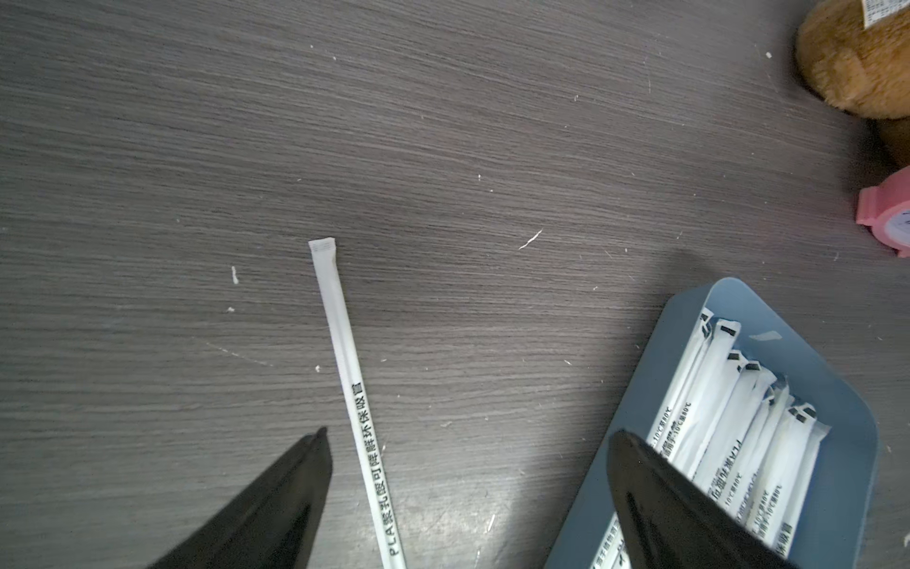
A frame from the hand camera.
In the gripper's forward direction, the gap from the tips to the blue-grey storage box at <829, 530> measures 6.4 cm.
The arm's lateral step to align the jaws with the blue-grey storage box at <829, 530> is 26.7 cm to the right.
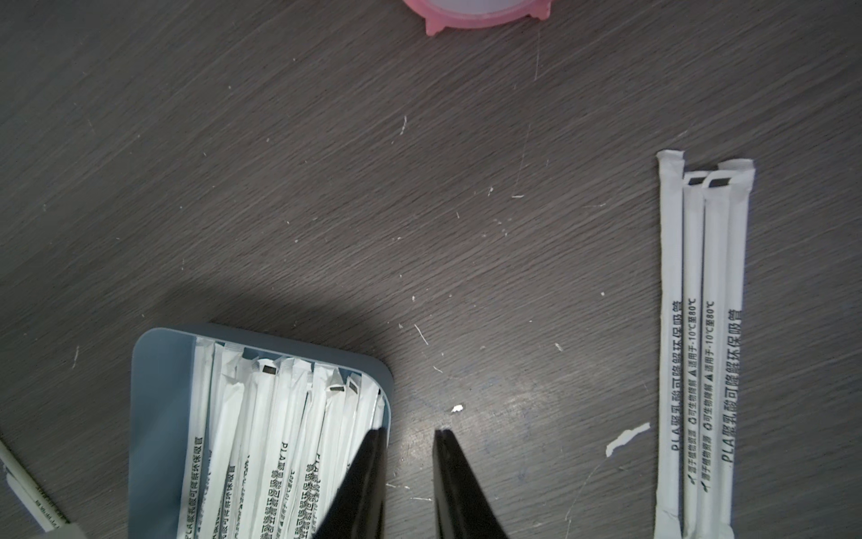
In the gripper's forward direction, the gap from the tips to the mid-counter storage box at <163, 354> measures 10.4 cm.
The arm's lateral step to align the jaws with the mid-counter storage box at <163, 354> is 18.5 cm to the left.
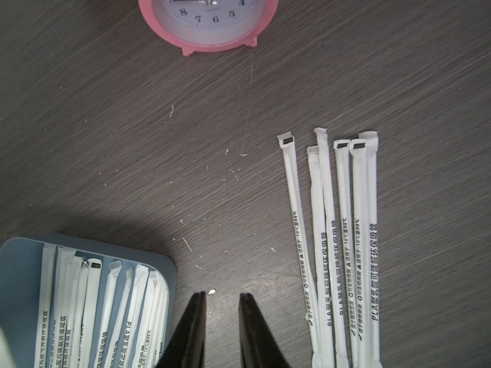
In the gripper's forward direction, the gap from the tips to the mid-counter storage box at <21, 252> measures 10.5 cm.
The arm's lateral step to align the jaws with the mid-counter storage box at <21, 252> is 22.7 cm to the left.
